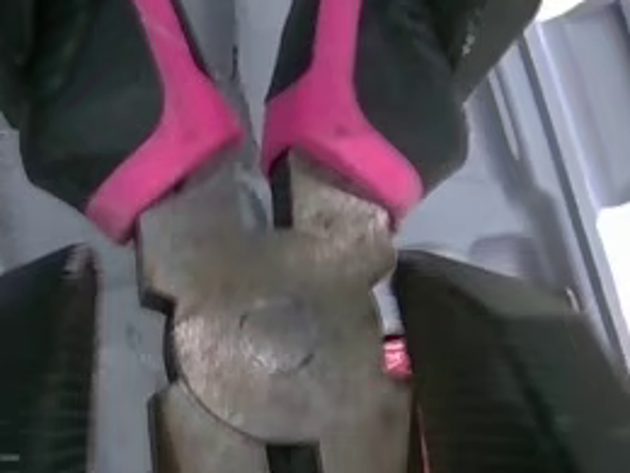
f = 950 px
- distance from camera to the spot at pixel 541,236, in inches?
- About 7.7 inches.
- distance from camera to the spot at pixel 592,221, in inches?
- About 7.4 inches.
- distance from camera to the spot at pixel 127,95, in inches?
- About 3.5 inches.
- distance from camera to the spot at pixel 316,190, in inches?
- About 3.7 inches.
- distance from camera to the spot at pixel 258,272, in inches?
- About 3.6 inches.
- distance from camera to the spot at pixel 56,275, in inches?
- About 3.4 inches.
